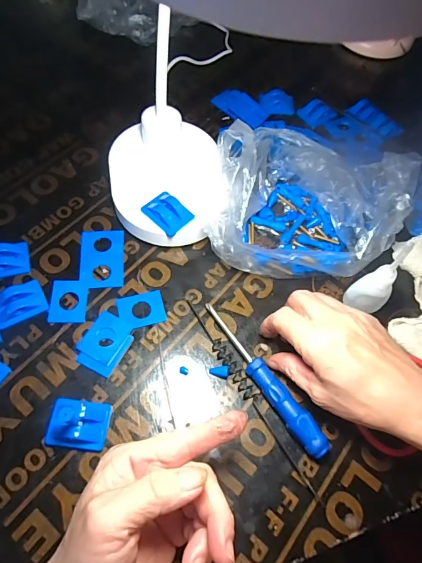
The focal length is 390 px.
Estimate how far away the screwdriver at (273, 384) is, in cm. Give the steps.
Edges: (206, 305), (326, 455)
Physical size parallel to the image plane ≈ 16.2 cm
Apparent size = √((326 − 206)² + (455 − 305)²) = 192 px
Distance = focal length × physical size ÷ apparent size = 390 × 16.2 ÷ 192 = 32.9 cm
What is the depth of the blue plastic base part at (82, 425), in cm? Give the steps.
Edges: (49, 421), (108, 429)
Physical size parallel to the image plane ≈ 4.6 cm
Apparent size = √((108 − 49)² + (429 − 421)²) = 60 px
Distance = focal length × physical size ÷ apparent size = 390 × 4.6 ÷ 60 = 29.9 cm
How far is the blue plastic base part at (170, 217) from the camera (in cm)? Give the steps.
Edges: (152, 199), (182, 228)
Physical size parallel to the image plane ≈ 4.0 cm
Apparent size = √((182 − 152)² + (228 − 199)²) = 42 px
Distance = focal length × physical size ÷ apparent size = 390 × 4.0 ÷ 42 = 37.1 cm
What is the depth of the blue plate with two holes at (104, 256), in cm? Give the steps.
Edges: (101, 231), (101, 288)
Physical size parallel to the image plane ≈ 5.6 cm
Apparent size = 288 − 231 = 57 px
Distance = focal length × physical size ÷ apparent size = 390 × 5.6 ÷ 57 = 38.3 cm
